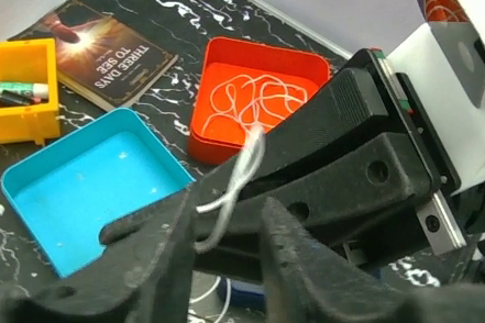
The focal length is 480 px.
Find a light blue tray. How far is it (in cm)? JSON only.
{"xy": [106, 170], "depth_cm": 62.5}
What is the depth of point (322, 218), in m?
0.166
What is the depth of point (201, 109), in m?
0.695
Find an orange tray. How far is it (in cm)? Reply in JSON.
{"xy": [245, 66], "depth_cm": 74.6}
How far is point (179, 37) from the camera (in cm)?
77.5
